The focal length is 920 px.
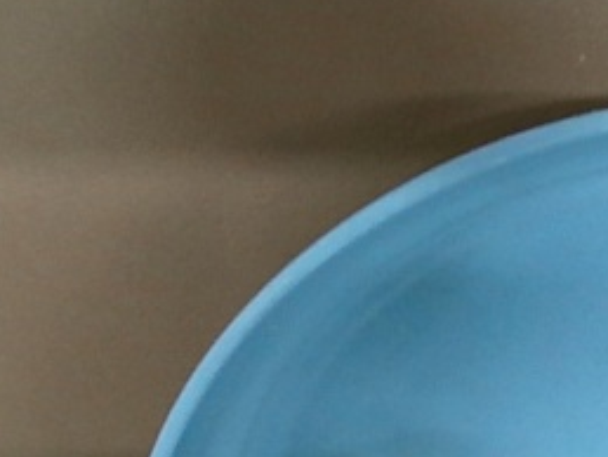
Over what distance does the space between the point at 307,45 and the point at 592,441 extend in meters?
0.088

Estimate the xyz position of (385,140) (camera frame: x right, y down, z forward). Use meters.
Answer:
(0.014, -0.015, 0.154)

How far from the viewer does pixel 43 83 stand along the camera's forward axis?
156mm

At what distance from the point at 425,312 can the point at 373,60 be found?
0.043 m

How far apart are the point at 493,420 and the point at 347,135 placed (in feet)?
0.192

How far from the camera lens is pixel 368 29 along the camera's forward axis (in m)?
0.148

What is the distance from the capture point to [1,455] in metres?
0.180

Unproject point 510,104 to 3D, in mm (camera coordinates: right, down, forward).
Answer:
(34, -20, 150)

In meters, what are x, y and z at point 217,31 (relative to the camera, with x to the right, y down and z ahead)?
(-0.014, -0.031, 0.151)

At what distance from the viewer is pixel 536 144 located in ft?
0.423

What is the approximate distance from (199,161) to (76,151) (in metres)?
0.021

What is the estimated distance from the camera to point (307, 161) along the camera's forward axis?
15.6 centimetres

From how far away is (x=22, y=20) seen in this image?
15.3 centimetres

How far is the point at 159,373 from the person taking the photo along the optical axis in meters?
0.172

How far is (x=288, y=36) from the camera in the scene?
150 mm

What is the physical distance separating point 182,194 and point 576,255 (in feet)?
0.223

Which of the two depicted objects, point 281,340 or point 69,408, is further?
point 69,408

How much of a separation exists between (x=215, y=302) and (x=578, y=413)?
0.227 feet

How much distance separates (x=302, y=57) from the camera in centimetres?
15.1

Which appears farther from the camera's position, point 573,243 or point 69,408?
point 69,408
